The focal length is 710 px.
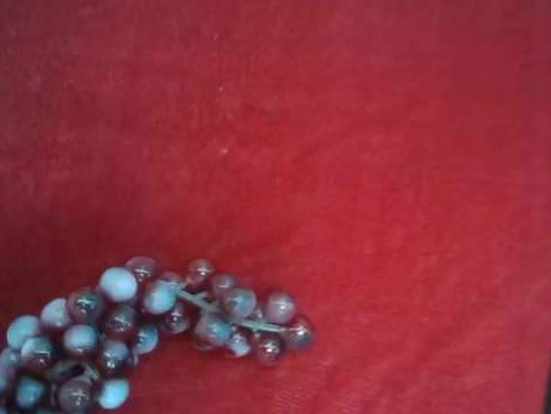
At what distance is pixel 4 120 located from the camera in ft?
1.529

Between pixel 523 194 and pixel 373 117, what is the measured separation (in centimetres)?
9.9

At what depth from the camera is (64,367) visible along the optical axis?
36.8 cm

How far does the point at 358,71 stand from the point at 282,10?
67 mm

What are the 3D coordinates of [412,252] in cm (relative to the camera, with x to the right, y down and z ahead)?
(7.8, 2.6, 39.8)

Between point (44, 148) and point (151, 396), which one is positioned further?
point (44, 148)

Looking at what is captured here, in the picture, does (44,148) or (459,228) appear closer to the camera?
(459,228)

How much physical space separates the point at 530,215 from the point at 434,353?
0.096 metres

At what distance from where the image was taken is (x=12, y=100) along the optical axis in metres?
0.471

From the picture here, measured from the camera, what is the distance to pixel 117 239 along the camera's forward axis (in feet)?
1.398

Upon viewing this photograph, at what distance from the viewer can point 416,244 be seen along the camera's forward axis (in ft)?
1.309

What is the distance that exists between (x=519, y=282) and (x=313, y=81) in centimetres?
17.3

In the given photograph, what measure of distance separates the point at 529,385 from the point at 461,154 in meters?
0.136

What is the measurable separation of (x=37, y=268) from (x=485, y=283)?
0.260 metres

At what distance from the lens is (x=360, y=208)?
16.18 inches

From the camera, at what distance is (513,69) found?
1.406 ft

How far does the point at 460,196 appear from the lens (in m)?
0.405

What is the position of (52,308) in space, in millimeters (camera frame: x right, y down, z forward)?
(-115, 53, 372)

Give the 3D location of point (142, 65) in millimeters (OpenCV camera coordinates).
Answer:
(-85, -90, 467)

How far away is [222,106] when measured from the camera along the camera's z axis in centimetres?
44.7
